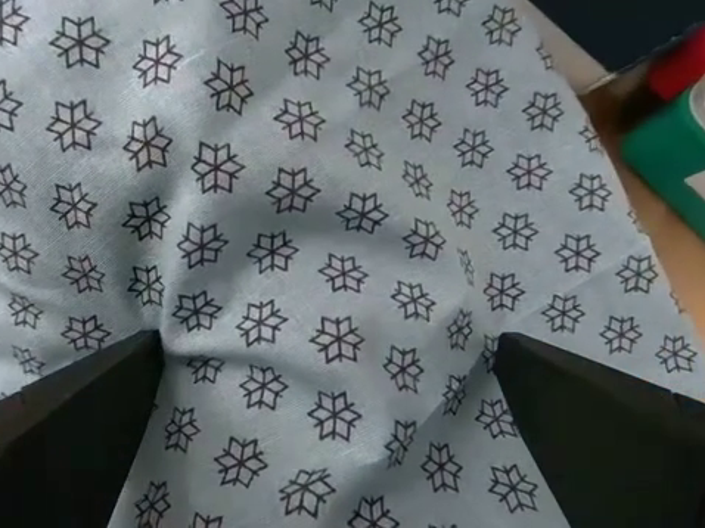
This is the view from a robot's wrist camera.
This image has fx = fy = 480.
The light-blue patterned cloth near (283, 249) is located 26 millimetres from the end effector's fingertips.
